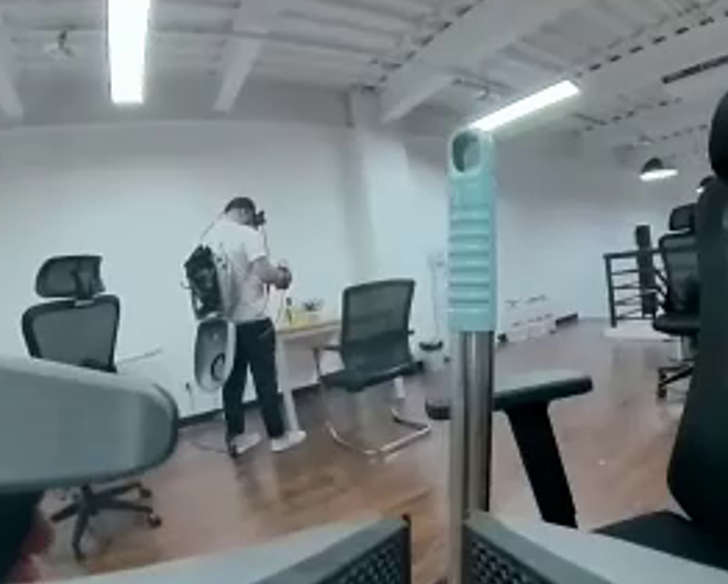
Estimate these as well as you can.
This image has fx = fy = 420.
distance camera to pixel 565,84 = 2.9 m
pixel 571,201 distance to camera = 5.6 m
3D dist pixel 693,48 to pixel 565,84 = 1.5 m
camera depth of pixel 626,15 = 2.7 m
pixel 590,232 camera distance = 5.6 m
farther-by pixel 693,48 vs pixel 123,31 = 1.0 m
